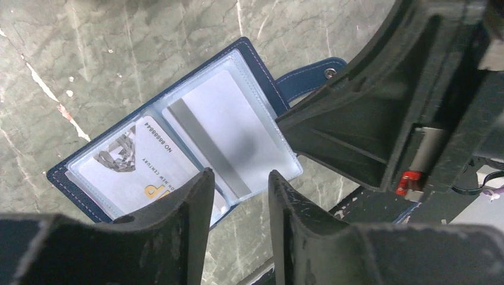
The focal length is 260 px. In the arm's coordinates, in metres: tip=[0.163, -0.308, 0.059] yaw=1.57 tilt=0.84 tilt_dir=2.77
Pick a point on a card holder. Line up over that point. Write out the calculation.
Card holder: at (204, 126)
Going straight down, the gripper lands at: (222, 161)
Gap right in the image ~ -0.013 m
Gap up in the image ~ 0.026 m
Image right, in the arm's axes = (cos(yaw), sin(yaw)) = (cos(1.57), sin(1.57)) = (0.001, 1.000)
Image up, in the arm's axes = (-sin(yaw), cos(yaw)) = (-1.000, 0.001)
Move = gap right * image right + gap up * image up = -0.013 * (0.001, 1.000) + 0.026 * (-1.000, 0.001) = (-0.026, -0.013) m
Goal = tip + move = (0.163, -0.308) + (-0.026, -0.013) = (0.137, -0.321) m
Length of the move = sqrt((-0.026)**2 + (-0.013)**2) = 0.029 m
Lined up before moving (within 0.02 m)? 0.029 >= 0.02, so no
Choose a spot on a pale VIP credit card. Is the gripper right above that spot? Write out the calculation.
Pale VIP credit card: at (139, 167)
Going straight down, the gripper lands at: (222, 161)
Gap right in the image ~ -0.055 m
Gap up in the image ~ -0.001 m
Image right, in the arm's axes = (cos(yaw), sin(yaw)) = (cos(1.57), sin(1.57)) = (0.001, 1.000)
Image up, in the arm's axes = (-sin(yaw), cos(yaw)) = (-1.000, 0.001)
Move = gap right * image right + gap up * image up = -0.055 * (0.001, 1.000) + (-0.001) * (-1.000, 0.001) = (0.001, -0.055) m
Goal = tip + move = (0.163, -0.308) + (0.001, -0.055) = (0.164, -0.363) m
Length of the move = sqrt(0.001**2 + (-0.055)**2) = 0.055 m
Lined up (within 0.02 m)? 0.055 >= 0.02, so no
